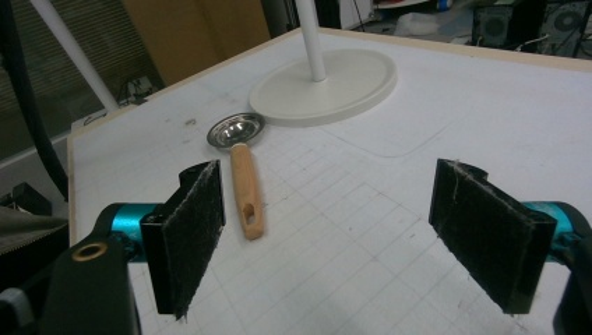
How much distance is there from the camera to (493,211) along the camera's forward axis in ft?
0.236

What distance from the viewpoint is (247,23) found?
189.1cm

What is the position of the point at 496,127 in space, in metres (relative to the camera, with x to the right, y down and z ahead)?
(0.185, -0.036, 0.278)

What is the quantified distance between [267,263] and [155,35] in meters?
1.862

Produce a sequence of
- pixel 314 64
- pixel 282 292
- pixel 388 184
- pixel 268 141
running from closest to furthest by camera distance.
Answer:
pixel 282 292
pixel 388 184
pixel 268 141
pixel 314 64

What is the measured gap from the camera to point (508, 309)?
69mm

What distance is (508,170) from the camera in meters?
0.235

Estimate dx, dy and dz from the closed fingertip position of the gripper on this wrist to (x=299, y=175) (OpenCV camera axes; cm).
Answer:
(-0.6, 0.2, 18.2)

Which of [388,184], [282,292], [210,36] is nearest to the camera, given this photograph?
[282,292]

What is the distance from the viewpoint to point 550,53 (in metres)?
1.340

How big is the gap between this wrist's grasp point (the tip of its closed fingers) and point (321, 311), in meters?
0.112

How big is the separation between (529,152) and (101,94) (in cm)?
220.4

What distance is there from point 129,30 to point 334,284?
227.7cm

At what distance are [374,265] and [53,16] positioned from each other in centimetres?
219.2

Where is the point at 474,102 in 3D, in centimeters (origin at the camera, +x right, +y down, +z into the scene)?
(18.6, -6.7, 31.6)

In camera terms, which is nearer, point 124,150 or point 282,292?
point 282,292

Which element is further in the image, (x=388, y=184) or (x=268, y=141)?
(x=268, y=141)

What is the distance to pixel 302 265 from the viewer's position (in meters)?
0.216

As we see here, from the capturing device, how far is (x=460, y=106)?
31.6cm

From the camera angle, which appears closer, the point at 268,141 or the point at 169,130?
the point at 268,141

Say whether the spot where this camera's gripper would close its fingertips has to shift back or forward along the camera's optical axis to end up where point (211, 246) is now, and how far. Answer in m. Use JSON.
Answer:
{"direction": "back", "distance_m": 0.020}

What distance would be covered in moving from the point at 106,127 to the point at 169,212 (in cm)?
54.5

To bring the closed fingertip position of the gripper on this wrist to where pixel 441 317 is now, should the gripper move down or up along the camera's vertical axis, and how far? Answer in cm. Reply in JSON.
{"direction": "down", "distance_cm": 7.8}

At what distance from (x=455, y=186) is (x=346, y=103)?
281 mm

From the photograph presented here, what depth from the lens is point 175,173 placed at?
350mm

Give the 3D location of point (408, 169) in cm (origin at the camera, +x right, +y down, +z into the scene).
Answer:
(9.8, 0.2, 26.4)

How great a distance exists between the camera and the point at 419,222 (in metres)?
0.220
